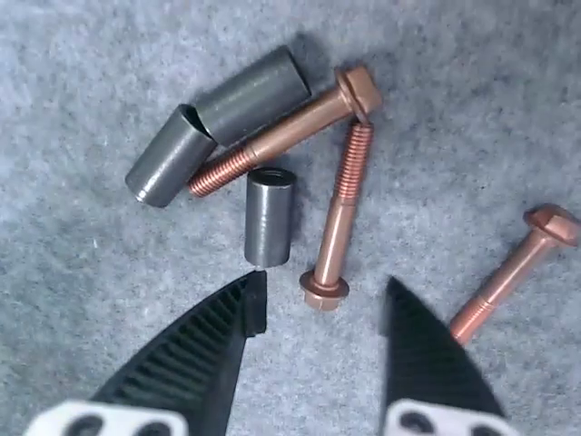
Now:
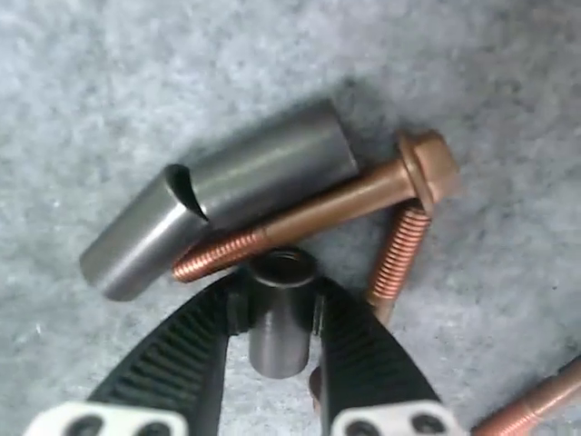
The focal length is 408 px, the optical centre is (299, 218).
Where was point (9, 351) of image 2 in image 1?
[73, 271]
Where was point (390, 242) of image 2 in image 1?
[346, 153]
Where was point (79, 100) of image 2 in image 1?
[120, 64]
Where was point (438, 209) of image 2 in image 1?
[378, 126]
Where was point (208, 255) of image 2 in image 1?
[214, 172]
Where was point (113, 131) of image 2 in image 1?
[143, 85]
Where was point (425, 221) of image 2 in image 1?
[368, 132]
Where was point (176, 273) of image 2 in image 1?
[193, 190]
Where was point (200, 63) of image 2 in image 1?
[198, 30]
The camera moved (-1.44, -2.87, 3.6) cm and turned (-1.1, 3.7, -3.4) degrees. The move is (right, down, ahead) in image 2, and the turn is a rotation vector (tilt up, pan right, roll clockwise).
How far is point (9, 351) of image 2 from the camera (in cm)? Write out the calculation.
Same point in image 1: (73, 271)
Lens distortion: small
With the camera's turn undone = (73, 271) rotated by (1.1, -3.7, 3.4) degrees = (35, 250)
Disparity in y = 250 - 351 = -101 px
Pixels from centre = 250 - 218 = 32 px
Depth = (focal length × move down - pixels from centre × move ahead) / disparity = (408 × (-2.87) - 32 × 3.6) / (-101) = (-1170.96 - 115.2) / (-101) = -1286.16 / (-101) = 12.7 cm
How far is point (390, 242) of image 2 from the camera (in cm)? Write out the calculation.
Same point in image 1: (346, 153)
Lens distortion: small
With the camera's turn undone = (346, 153) rotated by (1.1, -3.7, 3.4) degrees = (324, 147)
Disparity in y = 147 - 242 = -95 px
Pixels from centre = 147 - 218 = -71 px
Depth = (focal length × move down - pixels from centre × move ahead) / disparity = (408 × (-2.87) - (-71) × 3.6) / (-95) = (-1170.96 - (-255.6)) / (-95) = -915.36 / (-95) = 9.6 cm
